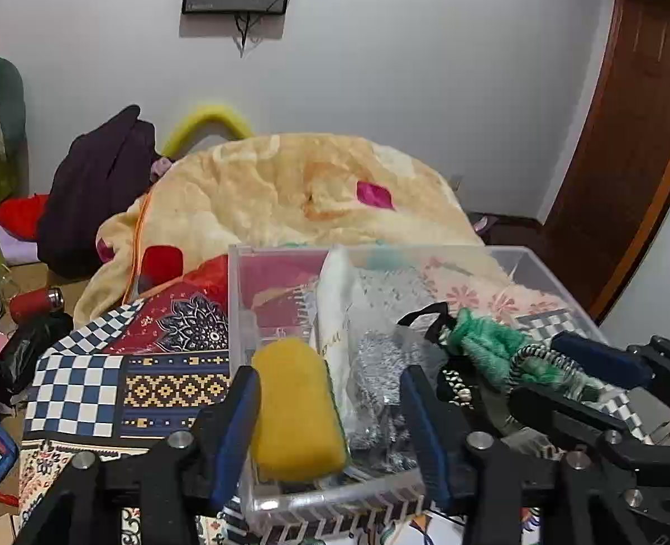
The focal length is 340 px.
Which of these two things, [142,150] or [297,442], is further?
[142,150]

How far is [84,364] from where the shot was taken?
0.662ft

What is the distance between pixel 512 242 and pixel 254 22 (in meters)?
1.877

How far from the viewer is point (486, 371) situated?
0.591 ft

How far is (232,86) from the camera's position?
1217 millimetres

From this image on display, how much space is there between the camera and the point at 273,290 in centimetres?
24.1

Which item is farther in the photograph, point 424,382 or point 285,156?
point 285,156

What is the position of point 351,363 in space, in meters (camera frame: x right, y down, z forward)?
(0.009, 0.047, 0.175)

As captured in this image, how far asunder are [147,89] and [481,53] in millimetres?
1546

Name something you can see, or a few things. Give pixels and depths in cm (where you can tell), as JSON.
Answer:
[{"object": "patterned bedspread", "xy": [124, 385], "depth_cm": 19.9}, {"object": "white cloth", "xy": [338, 312], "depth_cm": 19.1}, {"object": "wooden door", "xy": [644, 110]}, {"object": "dark garment", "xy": [96, 194], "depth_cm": 56.2}, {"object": "yellow sponge", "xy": [296, 406], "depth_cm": 12.6}, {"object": "yellow-orange blanket", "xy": [296, 190], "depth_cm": 68.0}]

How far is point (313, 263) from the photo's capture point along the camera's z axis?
0.763 feet

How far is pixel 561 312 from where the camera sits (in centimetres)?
23.7

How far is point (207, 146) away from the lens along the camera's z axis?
1340 mm

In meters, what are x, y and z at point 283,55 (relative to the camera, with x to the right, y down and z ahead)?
(-0.205, -0.888, 1.192)

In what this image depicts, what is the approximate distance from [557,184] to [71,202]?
255.6 cm

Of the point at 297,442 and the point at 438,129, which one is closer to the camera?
the point at 297,442

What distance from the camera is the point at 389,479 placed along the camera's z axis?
4.48 inches

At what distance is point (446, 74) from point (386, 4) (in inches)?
17.93
